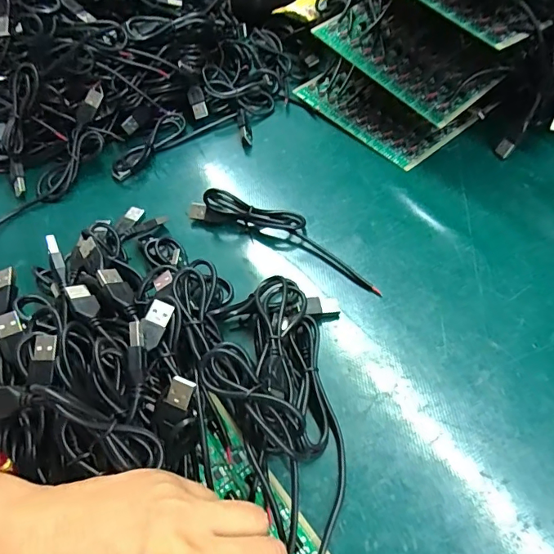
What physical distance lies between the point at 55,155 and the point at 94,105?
0.057 m

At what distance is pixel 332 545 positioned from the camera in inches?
9.07

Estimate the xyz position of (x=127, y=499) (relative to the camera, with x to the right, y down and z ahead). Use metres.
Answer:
(-0.060, 0.090, 0.184)

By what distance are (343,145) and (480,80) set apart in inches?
4.72

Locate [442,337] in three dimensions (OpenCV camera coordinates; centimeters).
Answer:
(10.6, 3.8, 29.1)

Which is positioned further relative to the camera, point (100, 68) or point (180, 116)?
point (180, 116)

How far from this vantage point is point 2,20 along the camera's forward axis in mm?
353

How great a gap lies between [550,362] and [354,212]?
166 millimetres

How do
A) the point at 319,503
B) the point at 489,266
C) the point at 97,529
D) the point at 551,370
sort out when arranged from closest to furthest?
the point at 97,529
the point at 319,503
the point at 551,370
the point at 489,266

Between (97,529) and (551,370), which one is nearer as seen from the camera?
(97,529)

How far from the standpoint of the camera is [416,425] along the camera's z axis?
26.2 centimetres

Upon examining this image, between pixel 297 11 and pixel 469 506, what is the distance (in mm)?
437

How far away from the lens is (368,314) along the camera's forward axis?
304 mm

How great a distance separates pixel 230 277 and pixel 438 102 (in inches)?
8.57

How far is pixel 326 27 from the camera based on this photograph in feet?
1.291

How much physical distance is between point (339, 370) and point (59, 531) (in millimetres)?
168

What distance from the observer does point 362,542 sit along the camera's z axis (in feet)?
0.758

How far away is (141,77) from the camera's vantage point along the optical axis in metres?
0.395

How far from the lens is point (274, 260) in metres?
0.342

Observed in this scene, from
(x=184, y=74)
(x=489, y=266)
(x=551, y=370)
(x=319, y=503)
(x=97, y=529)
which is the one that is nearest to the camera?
(x=97, y=529)

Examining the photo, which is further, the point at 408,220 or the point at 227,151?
the point at 227,151

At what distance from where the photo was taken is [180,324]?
25.3cm

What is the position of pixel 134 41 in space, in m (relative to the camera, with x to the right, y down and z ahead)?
(-0.121, -0.201, 0.388)
